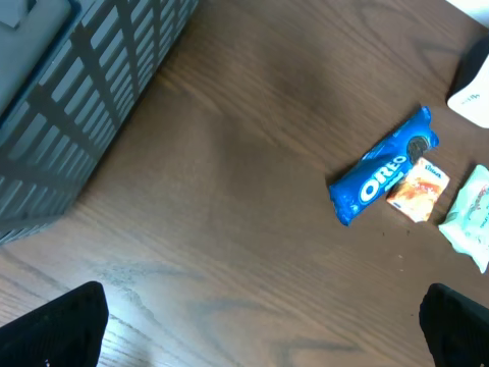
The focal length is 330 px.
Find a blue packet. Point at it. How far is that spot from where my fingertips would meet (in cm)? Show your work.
Where the fingertips would meet: at (258, 301), depth ≈ 9.5 cm
Blue packet: at (385, 164), depth ≈ 41.3 cm
Ahead = object depth − fingertip depth = 41.3 − 9.5 = 31.8 cm
Right of the fingertips ≈ 15.5 cm
Down from the fingertips ≈ -5.8 cm
Total distance = √(ahead² + right² + down²) = √(31.8² + 15.5² + (-5.8)²) = 35.8 cm
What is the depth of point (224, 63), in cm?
41.8
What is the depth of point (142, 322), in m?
0.360
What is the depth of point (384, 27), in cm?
48.2
